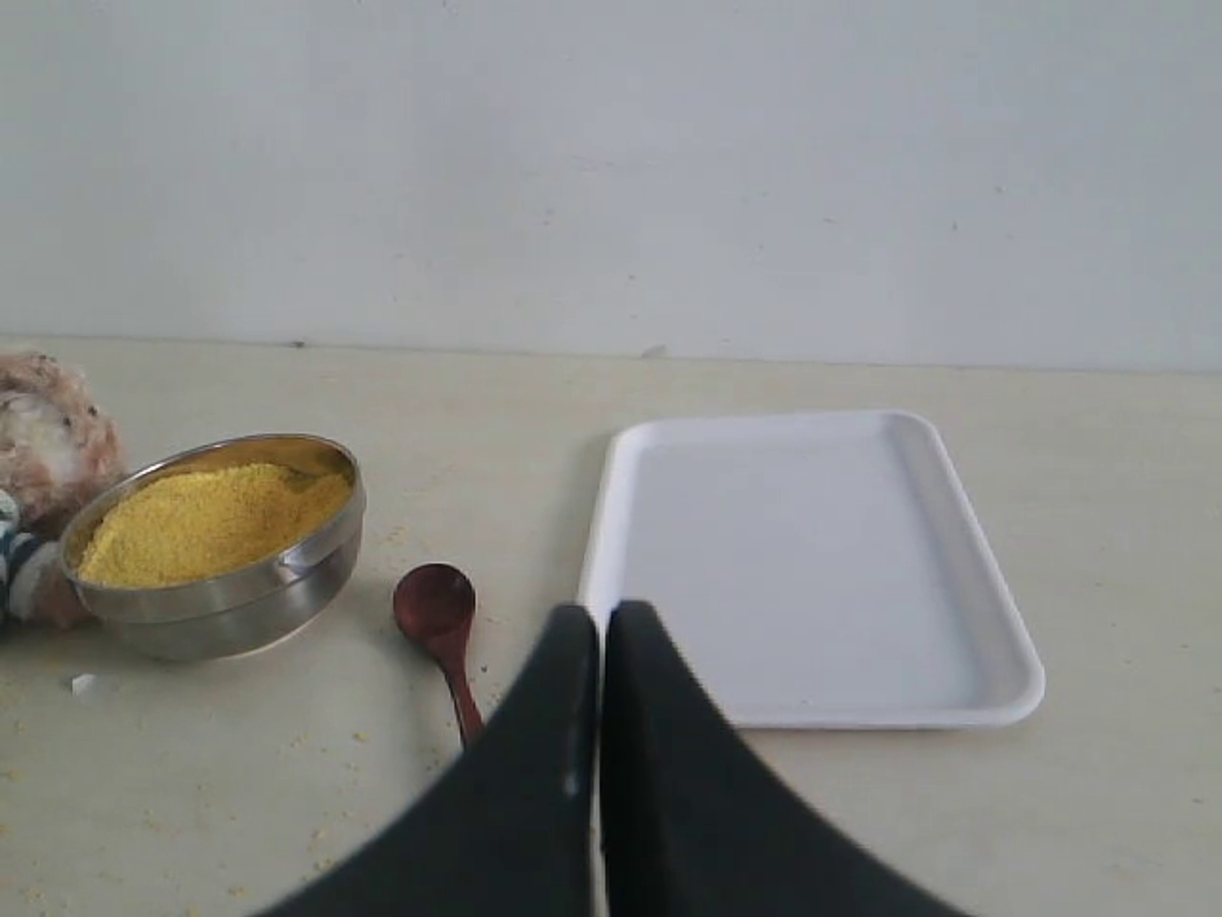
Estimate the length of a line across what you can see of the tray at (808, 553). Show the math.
True span ≈ 19.8 cm
Edge pixels: (583, 569), (999, 569)
Apparent span = 999 - 583 = 416 px
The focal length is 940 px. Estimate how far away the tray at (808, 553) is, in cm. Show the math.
Depth = focal length * true span / apparent span = 940 * 19.8 / 416 = 44.7 cm
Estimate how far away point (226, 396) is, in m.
0.742
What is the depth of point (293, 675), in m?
0.440
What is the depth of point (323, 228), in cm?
74.7
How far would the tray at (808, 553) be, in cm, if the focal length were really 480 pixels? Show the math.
Depth = focal length * true span / apparent span = 480 * 19.8 / 416 = 22.8 cm
